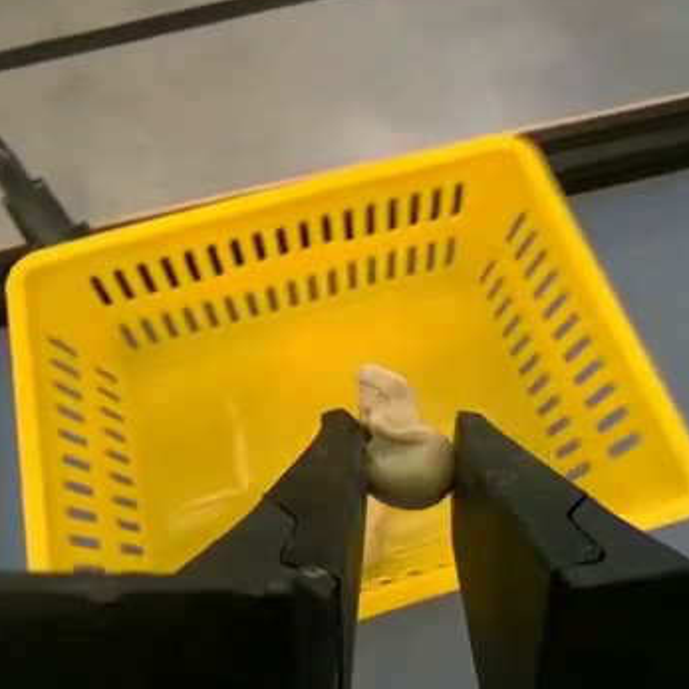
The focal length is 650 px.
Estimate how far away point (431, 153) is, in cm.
19.0
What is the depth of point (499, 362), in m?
0.214
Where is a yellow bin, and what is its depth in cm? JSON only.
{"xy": [199, 320], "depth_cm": 21.7}
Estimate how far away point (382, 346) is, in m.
0.223
